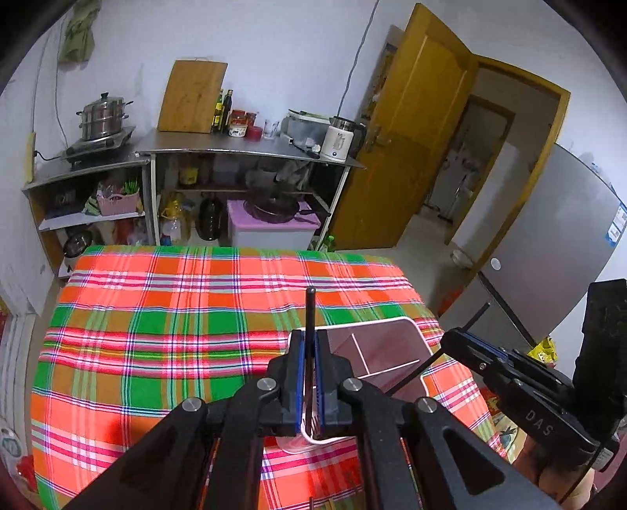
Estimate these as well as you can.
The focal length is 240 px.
depth reading for point column 359, row 77 (inches) = 48.2
straight-line distance point column 196, row 259 to point column 212, row 98 (inches) = 44.8
depth to point column 484, row 412 (inches) = 12.3
point column 212, row 98 z-depth (inches) = 38.6
direct distance point column 364, row 111–point column 403, row 261 (inches) = 52.3
